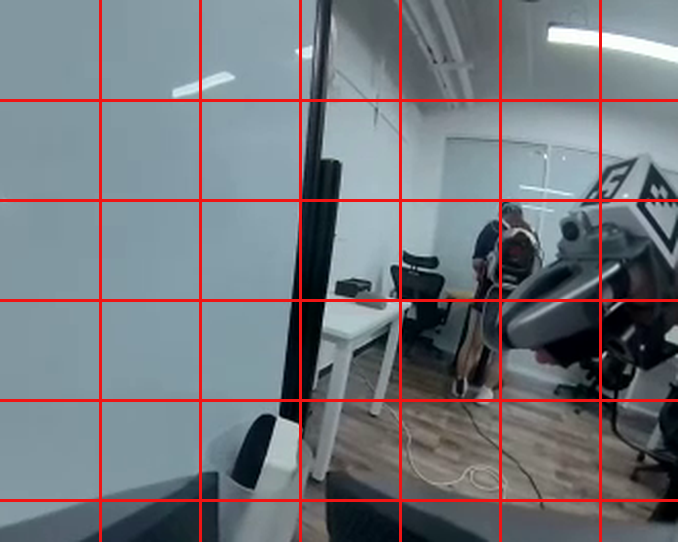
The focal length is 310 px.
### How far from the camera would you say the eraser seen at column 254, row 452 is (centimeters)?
18.2 centimeters

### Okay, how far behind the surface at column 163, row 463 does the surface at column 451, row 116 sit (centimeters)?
311.8 centimeters

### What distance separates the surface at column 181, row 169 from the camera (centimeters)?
14.7 centimeters

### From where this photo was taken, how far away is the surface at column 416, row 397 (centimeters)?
223.5 centimeters

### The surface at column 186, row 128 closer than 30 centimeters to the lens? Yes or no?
Yes

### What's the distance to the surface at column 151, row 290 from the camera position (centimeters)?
13.9 centimeters

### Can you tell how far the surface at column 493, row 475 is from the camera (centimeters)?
151.2 centimeters

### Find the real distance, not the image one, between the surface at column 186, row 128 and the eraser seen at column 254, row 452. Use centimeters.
20.6 centimeters

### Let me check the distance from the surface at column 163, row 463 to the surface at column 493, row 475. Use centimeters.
197.3 centimeters

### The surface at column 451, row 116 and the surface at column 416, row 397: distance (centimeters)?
284.1 centimeters

